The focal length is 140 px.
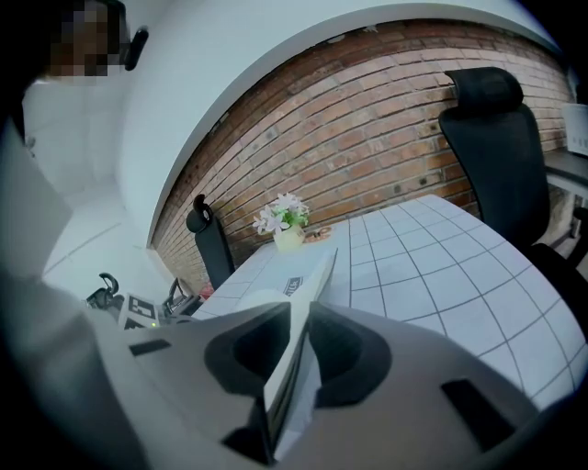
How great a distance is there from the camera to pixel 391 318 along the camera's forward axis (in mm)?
146

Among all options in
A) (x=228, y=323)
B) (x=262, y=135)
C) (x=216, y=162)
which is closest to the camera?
(x=228, y=323)

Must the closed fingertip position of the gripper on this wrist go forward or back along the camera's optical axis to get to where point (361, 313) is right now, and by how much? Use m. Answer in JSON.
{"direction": "back", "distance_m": 0.028}

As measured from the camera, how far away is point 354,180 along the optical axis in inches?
19.80

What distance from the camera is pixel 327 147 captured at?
47.8 cm

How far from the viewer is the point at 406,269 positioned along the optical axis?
0.199 metres

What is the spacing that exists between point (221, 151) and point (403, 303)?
2.969ft

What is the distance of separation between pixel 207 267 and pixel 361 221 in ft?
3.124

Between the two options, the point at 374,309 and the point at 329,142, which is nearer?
the point at 374,309

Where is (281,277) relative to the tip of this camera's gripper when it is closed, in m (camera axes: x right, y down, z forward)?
(-0.042, 0.069, 0.259)

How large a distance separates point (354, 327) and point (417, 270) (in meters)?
0.206

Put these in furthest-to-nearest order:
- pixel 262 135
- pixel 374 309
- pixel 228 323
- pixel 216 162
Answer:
pixel 216 162 → pixel 262 135 → pixel 374 309 → pixel 228 323

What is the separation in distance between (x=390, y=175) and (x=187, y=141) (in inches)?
37.08

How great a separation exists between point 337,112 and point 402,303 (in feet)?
1.971

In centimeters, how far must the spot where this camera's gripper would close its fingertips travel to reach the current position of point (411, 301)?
17.2

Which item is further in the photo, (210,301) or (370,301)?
(210,301)

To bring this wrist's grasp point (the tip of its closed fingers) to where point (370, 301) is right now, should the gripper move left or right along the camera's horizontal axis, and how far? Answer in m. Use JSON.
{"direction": "right", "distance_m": 0.116}

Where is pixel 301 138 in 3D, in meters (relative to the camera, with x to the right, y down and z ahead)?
(0.008, -0.382, 0.490)

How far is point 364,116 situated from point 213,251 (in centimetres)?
92.5

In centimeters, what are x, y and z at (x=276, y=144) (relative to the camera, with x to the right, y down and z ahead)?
(-10.1, -38.2, 53.1)

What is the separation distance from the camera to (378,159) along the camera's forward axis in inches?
17.27

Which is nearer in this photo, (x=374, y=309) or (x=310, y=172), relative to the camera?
(x=374, y=309)

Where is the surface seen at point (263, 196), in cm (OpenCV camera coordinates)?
(-18.2, -18.2, 66.5)

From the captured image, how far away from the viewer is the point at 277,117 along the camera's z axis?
18.61 inches

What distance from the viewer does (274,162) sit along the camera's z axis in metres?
0.570

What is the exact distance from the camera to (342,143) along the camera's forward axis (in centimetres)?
45.6

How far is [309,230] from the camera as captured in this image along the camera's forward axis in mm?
666
